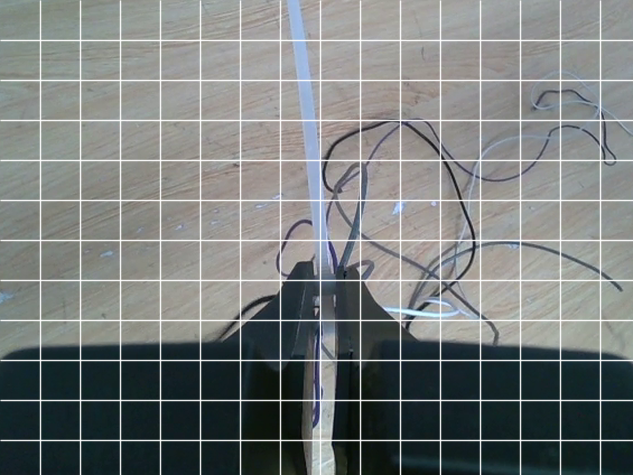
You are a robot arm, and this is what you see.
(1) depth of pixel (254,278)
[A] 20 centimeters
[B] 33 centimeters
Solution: [B] 33 centimeters
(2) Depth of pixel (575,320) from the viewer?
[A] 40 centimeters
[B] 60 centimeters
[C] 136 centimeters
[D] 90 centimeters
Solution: [A] 40 centimeters
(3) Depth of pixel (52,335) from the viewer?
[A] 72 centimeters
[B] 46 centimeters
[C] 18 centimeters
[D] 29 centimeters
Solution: [D] 29 centimeters
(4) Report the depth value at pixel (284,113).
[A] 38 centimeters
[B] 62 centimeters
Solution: [A] 38 centimeters
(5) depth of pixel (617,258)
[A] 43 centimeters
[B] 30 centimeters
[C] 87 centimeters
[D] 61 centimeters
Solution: [A] 43 centimeters
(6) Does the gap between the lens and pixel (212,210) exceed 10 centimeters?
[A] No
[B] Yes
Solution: [B] Yes
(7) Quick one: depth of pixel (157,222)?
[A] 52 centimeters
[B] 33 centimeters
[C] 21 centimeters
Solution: [B] 33 centimeters
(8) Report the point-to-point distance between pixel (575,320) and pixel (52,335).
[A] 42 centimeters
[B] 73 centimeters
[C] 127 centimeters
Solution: [A] 42 centimeters
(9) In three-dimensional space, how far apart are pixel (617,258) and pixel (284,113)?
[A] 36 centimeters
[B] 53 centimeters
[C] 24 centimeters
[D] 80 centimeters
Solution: [A] 36 centimeters
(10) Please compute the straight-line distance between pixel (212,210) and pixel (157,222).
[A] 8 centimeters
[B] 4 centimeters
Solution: [B] 4 centimeters
